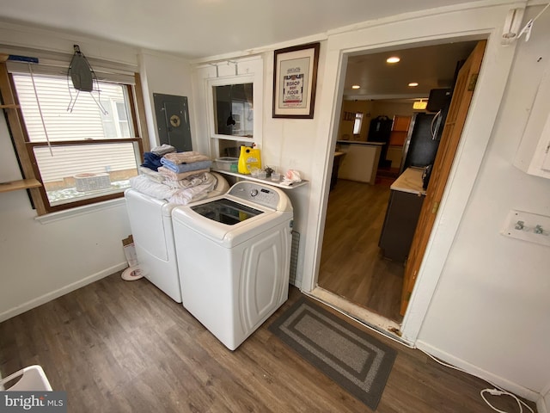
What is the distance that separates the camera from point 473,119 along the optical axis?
3.85 ft

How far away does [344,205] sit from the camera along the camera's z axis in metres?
4.33

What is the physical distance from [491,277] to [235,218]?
161cm

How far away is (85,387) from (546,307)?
270cm

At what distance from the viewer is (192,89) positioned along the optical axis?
2.44 meters

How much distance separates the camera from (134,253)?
239cm

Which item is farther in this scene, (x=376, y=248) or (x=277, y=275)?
(x=376, y=248)

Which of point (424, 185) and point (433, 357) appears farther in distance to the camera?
point (424, 185)

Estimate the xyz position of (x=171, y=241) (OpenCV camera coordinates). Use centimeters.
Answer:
(-80, 27, 171)

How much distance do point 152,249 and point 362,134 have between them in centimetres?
754

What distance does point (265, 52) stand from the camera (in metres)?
1.83

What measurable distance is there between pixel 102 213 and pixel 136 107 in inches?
43.2

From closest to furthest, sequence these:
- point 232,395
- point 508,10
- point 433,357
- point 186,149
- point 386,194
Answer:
point 508,10
point 232,395
point 433,357
point 186,149
point 386,194

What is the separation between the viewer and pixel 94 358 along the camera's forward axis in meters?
1.50

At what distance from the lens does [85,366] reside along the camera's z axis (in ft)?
4.75

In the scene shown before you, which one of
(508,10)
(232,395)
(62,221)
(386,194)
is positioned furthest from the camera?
(386,194)

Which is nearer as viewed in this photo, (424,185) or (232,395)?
(232,395)

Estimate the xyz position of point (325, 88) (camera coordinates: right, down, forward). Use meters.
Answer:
(0.36, -0.85, 1.58)

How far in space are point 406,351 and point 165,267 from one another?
1.99 metres

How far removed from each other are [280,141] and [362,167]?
4600mm

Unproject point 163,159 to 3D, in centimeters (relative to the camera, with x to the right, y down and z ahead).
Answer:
(-94, -40, 186)

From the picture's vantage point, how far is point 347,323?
71.2 inches

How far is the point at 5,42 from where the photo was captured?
1.46 metres
